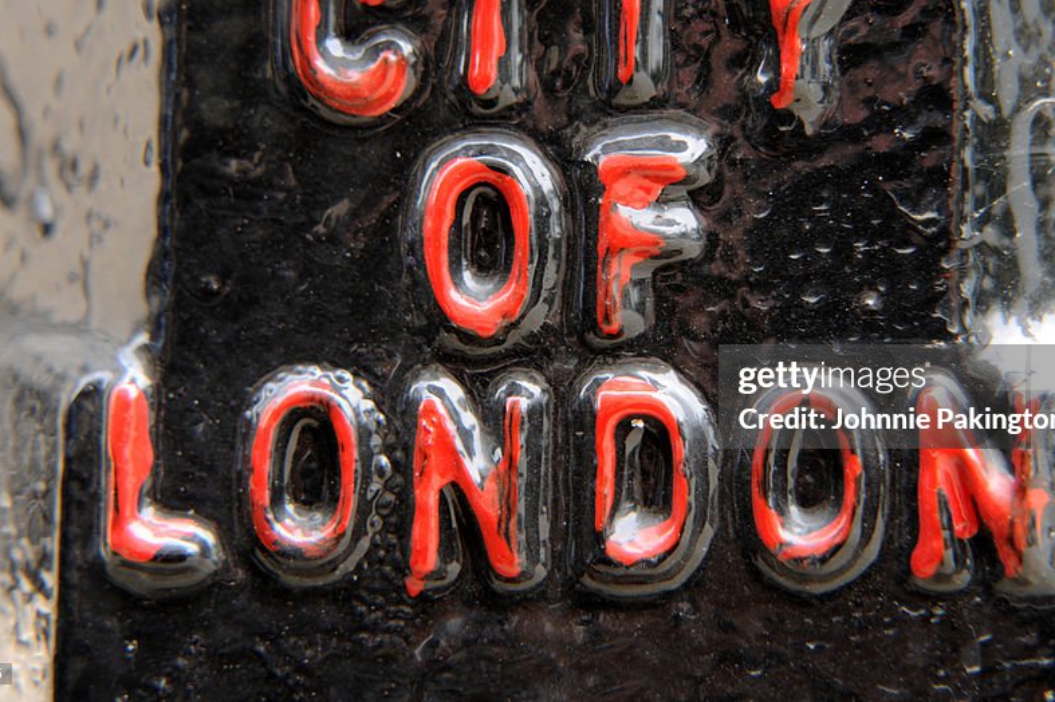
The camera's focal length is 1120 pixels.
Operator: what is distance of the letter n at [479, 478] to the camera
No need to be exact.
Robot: Roughly 8 inches.
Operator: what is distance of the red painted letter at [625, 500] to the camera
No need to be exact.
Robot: Roughly 8 inches.
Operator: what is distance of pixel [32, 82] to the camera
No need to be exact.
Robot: Roughly 8 inches.
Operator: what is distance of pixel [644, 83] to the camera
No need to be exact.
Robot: Roughly 8 inches.
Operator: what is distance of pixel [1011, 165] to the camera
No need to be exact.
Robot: Roughly 8 inches.
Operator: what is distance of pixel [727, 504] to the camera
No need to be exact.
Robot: Roughly 8 inches.
